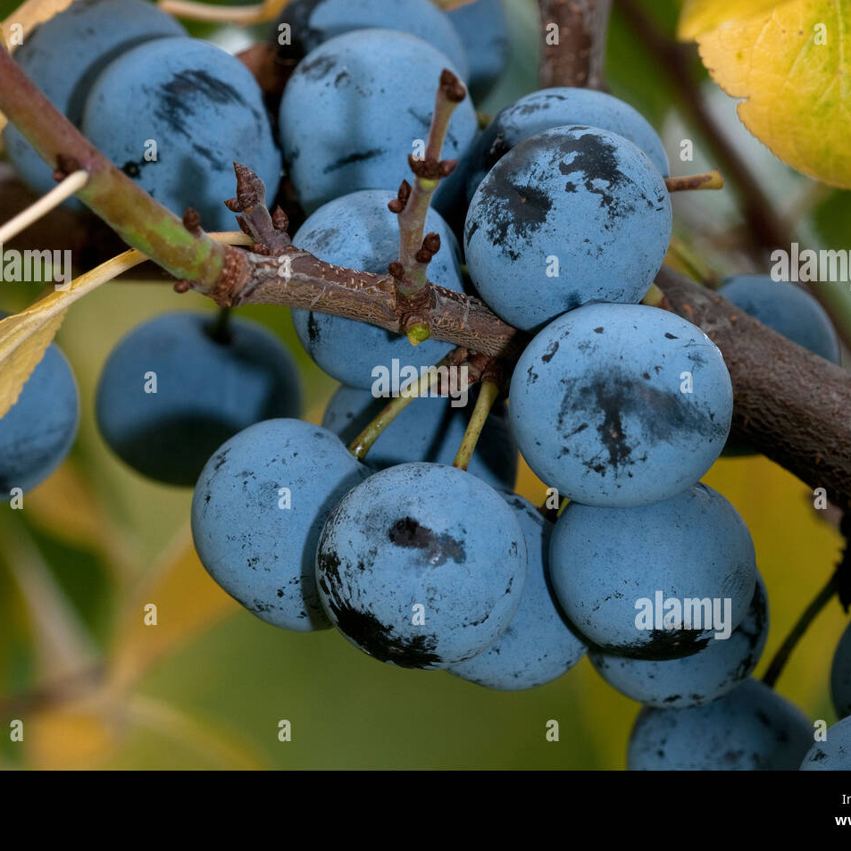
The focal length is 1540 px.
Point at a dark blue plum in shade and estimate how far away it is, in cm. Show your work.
Pixel: (271, 517)
Edge pixels: (260, 617), (285, 419)
Span in pixels = √((285 - 260)² + (617 - 419)²) = 200 px
Actual span ≈ 1.2 cm
Depth = focal length · actual span / span in pixels = 1540 · 1.2 / 200 = 9.2 cm
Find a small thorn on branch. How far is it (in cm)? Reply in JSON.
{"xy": [257, 213], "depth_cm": 8.4}
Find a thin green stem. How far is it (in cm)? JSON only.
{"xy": [798, 631], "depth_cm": 11.2}
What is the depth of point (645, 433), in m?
0.083
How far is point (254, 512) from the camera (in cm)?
9.2
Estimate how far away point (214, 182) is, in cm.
10.1
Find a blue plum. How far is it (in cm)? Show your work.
Pixel: (621, 404)
Edge pixels: (509, 406), (732, 404)
Span in pixels = √((732 - 509)² + (406 - 404)²) = 223 px
Actual span ≈ 1.2 cm
Depth = focal length · actual span / span in pixels = 1540 · 1.2 / 223 = 8.3 cm
